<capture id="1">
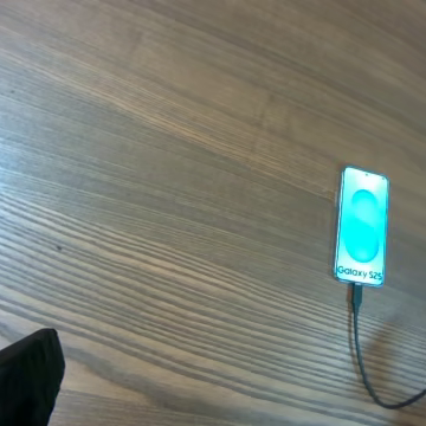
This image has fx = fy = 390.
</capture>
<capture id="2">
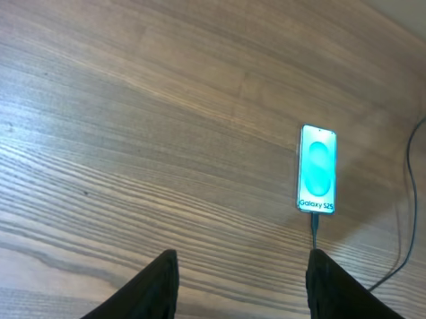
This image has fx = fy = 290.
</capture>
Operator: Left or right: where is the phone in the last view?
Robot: right
